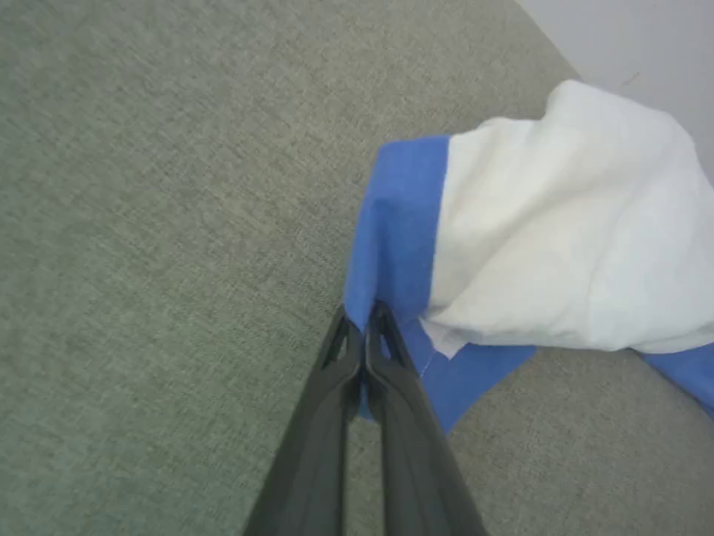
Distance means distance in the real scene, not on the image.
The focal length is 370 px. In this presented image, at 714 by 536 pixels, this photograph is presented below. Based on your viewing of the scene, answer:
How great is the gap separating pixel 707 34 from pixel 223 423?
21.78 inches

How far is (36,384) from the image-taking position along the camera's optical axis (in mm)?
115

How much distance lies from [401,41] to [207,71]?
12.2 cm

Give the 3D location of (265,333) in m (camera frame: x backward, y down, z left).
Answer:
(-0.142, 0.025, 0.034)

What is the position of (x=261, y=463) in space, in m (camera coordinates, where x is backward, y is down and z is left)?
(-0.134, 0.069, 0.034)

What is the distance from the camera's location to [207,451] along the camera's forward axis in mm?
130

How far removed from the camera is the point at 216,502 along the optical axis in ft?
0.421

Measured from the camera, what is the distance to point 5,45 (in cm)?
13.0

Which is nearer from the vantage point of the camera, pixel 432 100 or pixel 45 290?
pixel 45 290

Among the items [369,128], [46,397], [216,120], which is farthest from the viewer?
[369,128]

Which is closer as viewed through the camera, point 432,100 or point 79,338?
point 79,338

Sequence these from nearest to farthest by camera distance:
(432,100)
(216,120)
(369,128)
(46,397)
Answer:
(46,397) → (216,120) → (369,128) → (432,100)

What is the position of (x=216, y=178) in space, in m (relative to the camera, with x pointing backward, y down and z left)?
(-0.147, -0.035, 0.055)

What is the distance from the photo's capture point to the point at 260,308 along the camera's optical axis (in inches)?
5.64

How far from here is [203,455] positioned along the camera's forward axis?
129 millimetres

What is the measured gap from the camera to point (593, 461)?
0.194 m

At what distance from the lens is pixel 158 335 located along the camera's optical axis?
0.130 metres

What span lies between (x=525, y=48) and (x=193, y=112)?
29.6cm

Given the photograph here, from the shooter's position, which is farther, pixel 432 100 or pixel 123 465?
pixel 432 100

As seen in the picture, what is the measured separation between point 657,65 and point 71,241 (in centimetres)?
55.8

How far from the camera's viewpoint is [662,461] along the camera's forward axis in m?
0.219

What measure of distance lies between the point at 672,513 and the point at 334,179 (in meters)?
0.288

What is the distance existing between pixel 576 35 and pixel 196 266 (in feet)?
1.627
